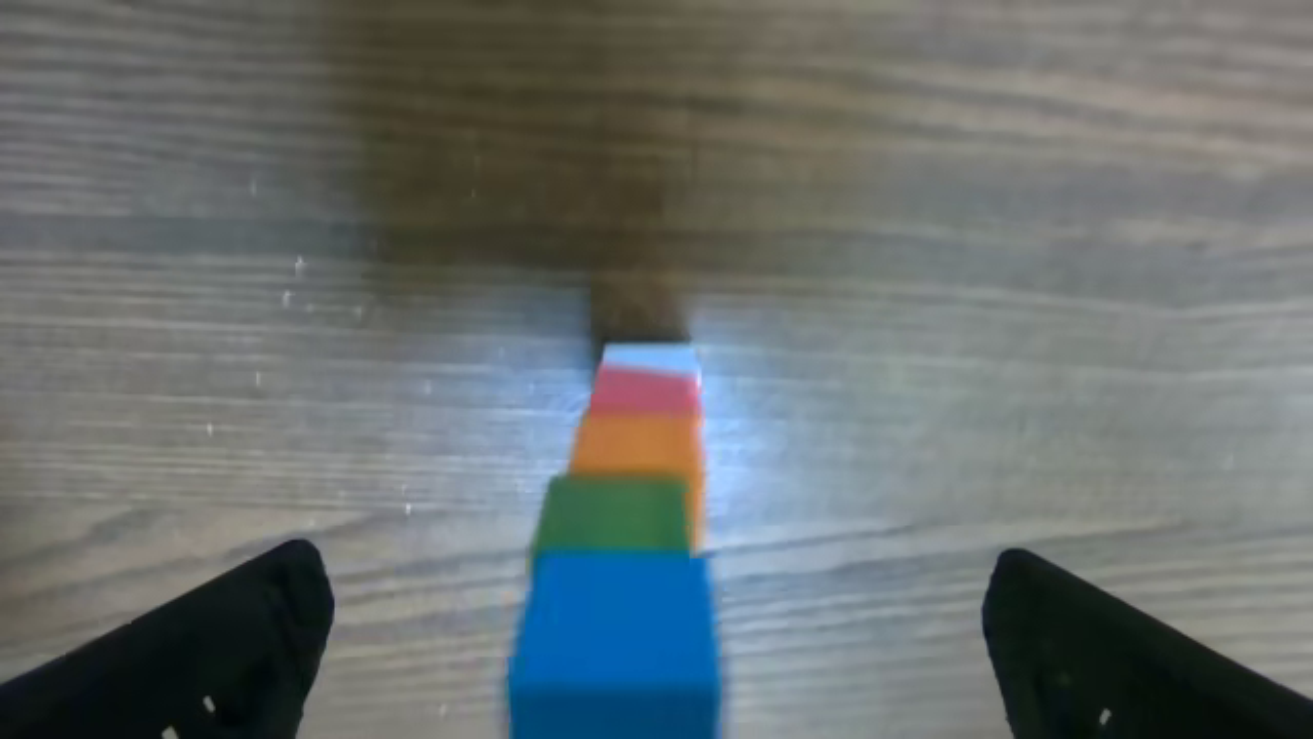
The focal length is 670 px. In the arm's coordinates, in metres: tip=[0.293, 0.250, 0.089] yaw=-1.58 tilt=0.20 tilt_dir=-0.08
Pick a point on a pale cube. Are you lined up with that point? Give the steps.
Pale cube: pixel (655, 364)
Where the gripper would land: (655, 582)
Error right in the image: about 0.000 m
Error up in the image: about 0.008 m
Image right, in the arm's axes = (cos(yaw), sin(yaw)) = (cos(-1.58), sin(-1.58)) = (-0.009, -1.000)
Image up, in the arm's axes = (-sin(yaw), cos(yaw)) = (1.000, -0.009)
Move = error right * image right + error up * image up = 0.000 * (-0.009, -1.000) + 0.008 * (1.000, -0.009) = (0.008, 0.000) m
New position = tip + move = (0.293, 0.250) + (0.008, 0.000) = (0.301, 0.250) m
Length of the move = sqrt(0.008^2 + 0.000^2) = 0.008 m
Lined up (within 0.02 m)? 0.008 < 0.02, so yes
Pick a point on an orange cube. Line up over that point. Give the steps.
Orange cube: pixel (641, 446)
Where the gripper would land: (655, 582)
Error right in the image: about -0.003 m
Error up in the image: about 0.006 m
Image right, in the arm's axes = (cos(yaw), sin(yaw)) = (cos(-1.58), sin(-1.58)) = (-0.009, -1.000)
Image up, in the arm's axes = (-sin(yaw), cos(yaw)) = (1.000, -0.009)
Move = error right * image right + error up * image up = -0.003 * (-0.009, -1.000) + 0.006 * (1.000, -0.009) = (0.006, 0.003) m
New position = tip + move = (0.293, 0.250) + (0.006, 0.003) = (0.299, 0.253) m
Length of the move = sqrt(0.006^2 + 0.003^2) = 0.007 m
Already lined up (within 0.02 m)? 0.007 < 0.02, so yes
